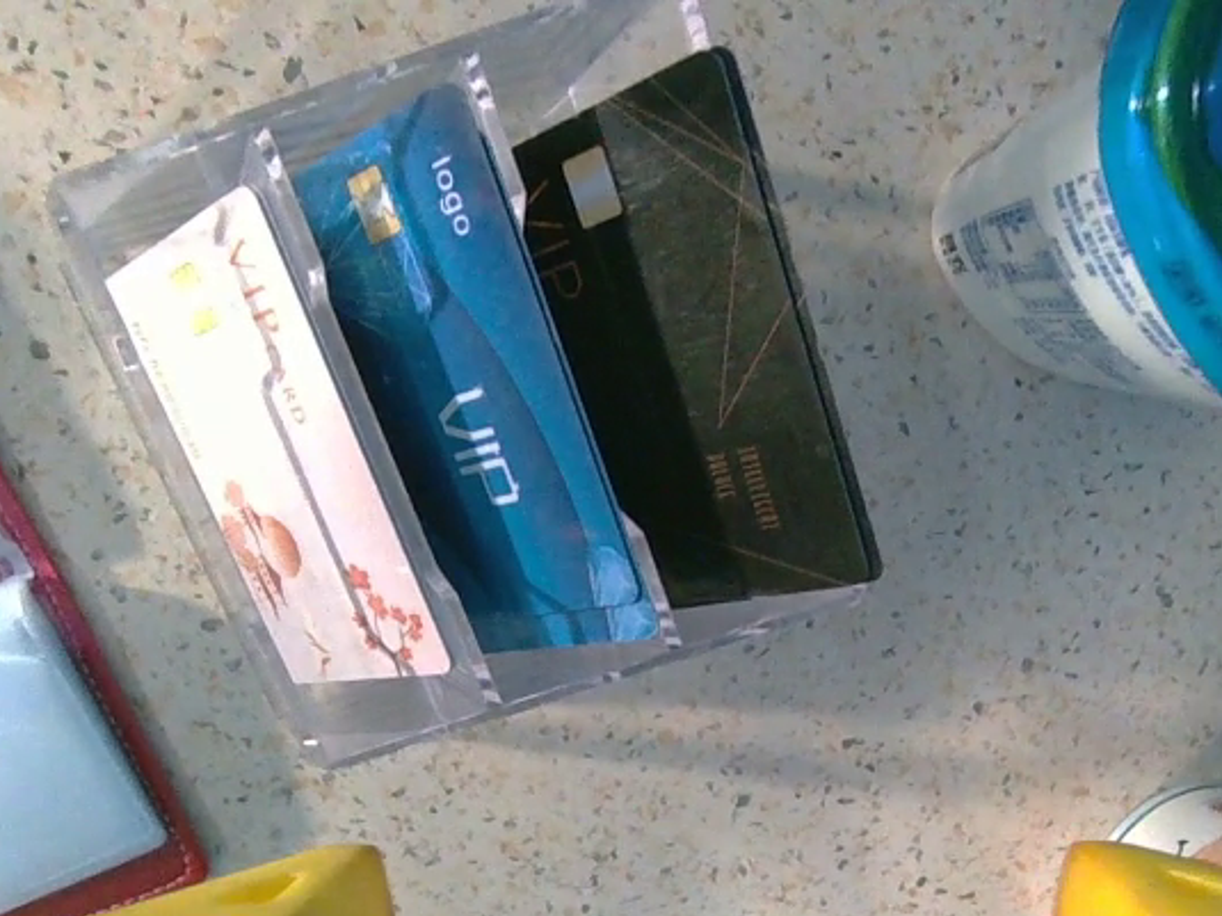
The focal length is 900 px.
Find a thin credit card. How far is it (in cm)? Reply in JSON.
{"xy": [435, 286], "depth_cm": 14.4}
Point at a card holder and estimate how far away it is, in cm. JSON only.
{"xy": [83, 832], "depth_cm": 18.4}
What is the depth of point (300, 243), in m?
0.139
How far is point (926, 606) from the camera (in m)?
0.228
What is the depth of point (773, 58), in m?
0.195
